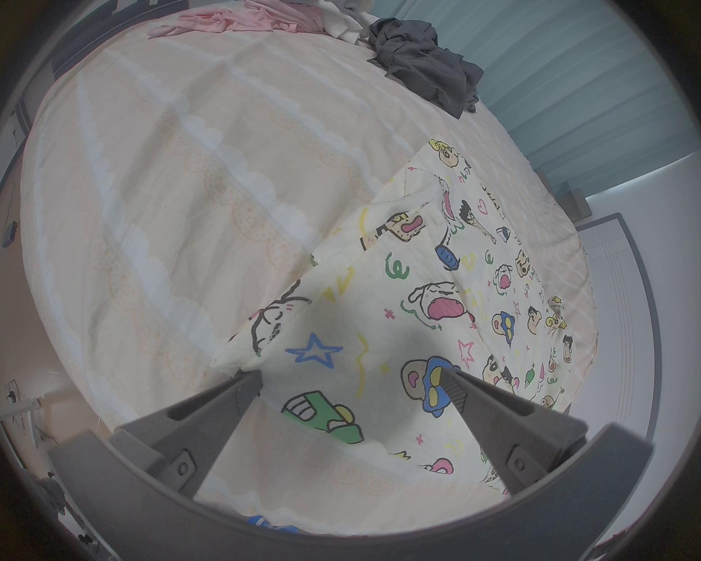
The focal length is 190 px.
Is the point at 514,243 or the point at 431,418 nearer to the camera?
the point at 431,418

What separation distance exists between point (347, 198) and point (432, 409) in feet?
0.525

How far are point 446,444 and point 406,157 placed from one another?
0.259 metres

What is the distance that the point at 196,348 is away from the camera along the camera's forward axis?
0.235ft

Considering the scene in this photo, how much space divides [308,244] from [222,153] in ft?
0.282

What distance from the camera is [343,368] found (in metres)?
0.093

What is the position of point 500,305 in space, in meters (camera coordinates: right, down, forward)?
(0.178, 0.029, 0.186)

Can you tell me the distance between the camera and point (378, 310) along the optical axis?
0.352ft

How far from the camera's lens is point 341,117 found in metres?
0.140

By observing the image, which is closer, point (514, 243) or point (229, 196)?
point (229, 196)

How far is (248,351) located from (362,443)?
8.5 cm

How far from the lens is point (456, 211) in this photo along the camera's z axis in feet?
0.565

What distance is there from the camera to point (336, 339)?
0.094m

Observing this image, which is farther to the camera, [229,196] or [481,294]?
[481,294]

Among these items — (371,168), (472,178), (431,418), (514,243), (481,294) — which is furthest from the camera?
(514,243)

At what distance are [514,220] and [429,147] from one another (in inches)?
9.06

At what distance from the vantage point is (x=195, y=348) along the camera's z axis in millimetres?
71

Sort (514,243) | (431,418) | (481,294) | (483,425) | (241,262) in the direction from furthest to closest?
(514,243)
(481,294)
(431,418)
(241,262)
(483,425)

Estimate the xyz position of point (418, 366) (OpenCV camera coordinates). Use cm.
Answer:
(4.4, 5.6, 11.2)

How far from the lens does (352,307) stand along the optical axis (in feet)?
0.331

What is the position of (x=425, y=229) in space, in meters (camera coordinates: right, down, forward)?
(0.053, -0.036, 0.124)

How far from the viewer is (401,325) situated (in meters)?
0.113

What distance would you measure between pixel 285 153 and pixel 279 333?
118mm
